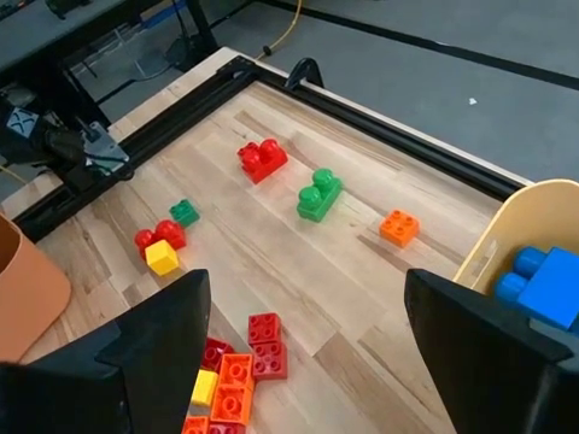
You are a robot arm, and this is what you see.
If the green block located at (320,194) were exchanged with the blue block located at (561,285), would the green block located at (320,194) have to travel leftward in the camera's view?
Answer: no
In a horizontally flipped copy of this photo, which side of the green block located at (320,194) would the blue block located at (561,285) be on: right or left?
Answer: left
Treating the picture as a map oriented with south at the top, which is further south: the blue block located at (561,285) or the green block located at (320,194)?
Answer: the green block
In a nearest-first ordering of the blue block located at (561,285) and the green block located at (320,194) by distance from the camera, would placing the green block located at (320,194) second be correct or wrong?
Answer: correct
